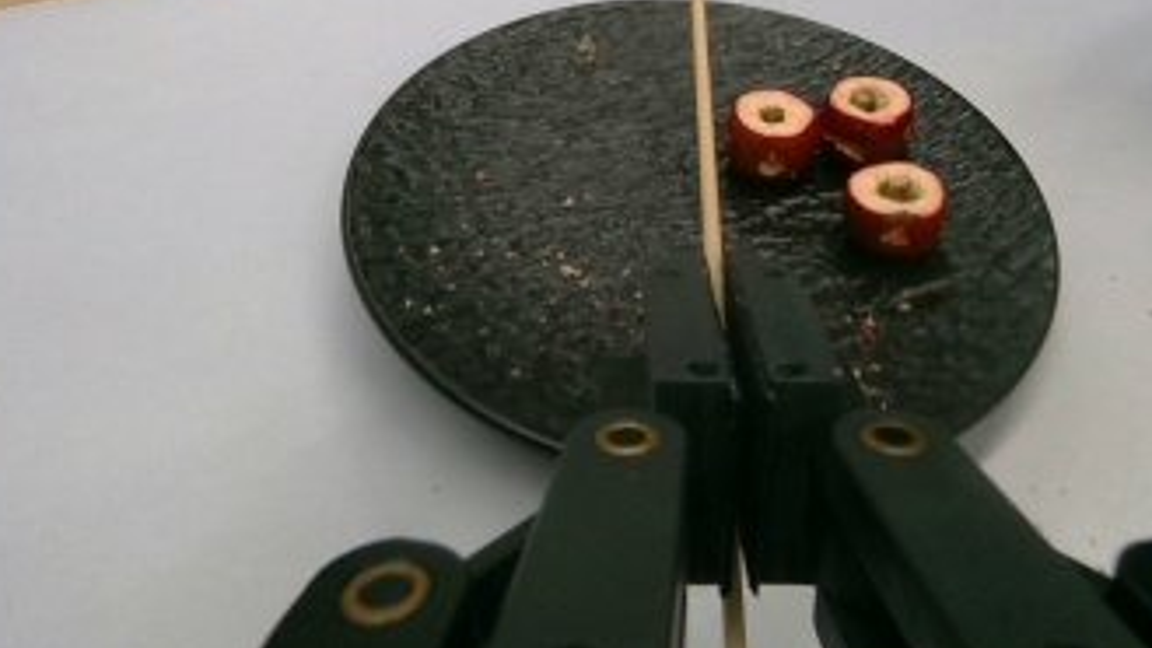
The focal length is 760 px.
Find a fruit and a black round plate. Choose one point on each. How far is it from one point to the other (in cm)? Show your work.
Fruit: pixel (898, 194), depth: about 22.7 cm
Black round plate: pixel (519, 194), depth: about 23.6 cm
Difference across the image: about 11.4 cm
Depth difference = 23.6 - 22.7 = 0.9 cm
Total distance = sqrt(difference across the image^2 + depth difference^2) = sqrt(11.4^2 + 0.9^2) = 11.4 cm
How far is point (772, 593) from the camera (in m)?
0.17
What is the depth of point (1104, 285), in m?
0.24
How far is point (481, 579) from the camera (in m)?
0.06
